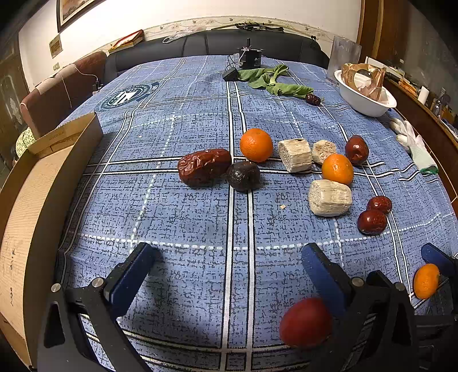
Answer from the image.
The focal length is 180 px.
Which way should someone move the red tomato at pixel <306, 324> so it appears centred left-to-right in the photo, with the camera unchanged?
Left.
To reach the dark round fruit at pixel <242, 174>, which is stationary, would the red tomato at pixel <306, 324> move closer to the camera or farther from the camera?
Farther.
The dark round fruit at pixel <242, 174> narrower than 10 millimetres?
No.
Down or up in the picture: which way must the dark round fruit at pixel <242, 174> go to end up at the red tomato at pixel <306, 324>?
Down.
